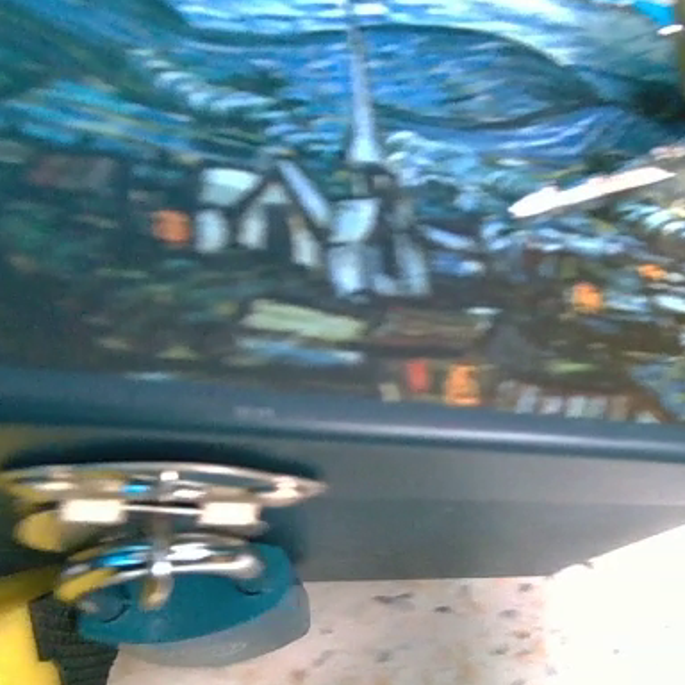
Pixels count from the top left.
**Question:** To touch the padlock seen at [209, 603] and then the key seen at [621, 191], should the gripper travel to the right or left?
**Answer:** right

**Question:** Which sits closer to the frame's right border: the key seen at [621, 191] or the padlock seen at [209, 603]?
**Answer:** the key

